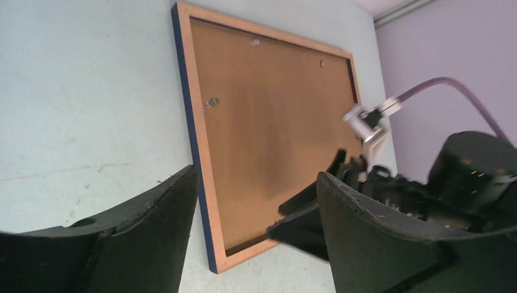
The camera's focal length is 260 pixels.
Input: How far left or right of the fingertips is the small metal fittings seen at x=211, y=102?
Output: The side-to-side move that centers the gripper on the small metal fittings seen at x=211, y=102 is 6.2 cm left.
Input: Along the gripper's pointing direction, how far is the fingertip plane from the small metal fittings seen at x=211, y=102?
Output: The gripper's remaining advance to be level with the small metal fittings seen at x=211, y=102 is 18.7 cm.
